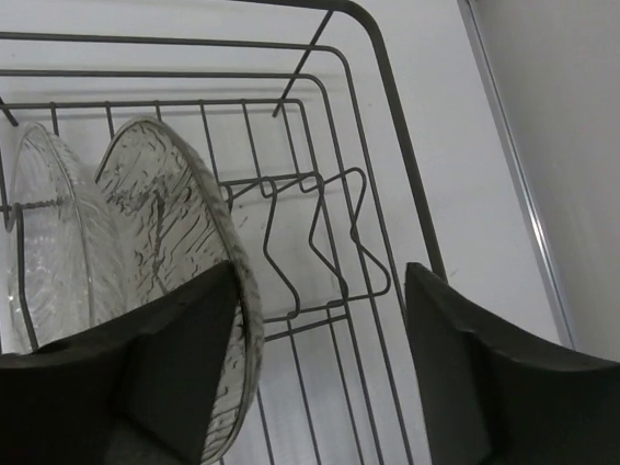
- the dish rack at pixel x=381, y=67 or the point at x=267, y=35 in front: The dish rack at pixel x=381, y=67
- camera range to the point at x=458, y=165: 41.4 cm
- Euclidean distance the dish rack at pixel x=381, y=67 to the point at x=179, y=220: 16.3 cm
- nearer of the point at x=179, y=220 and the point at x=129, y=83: The point at x=179, y=220
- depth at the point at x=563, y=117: 45.4 cm
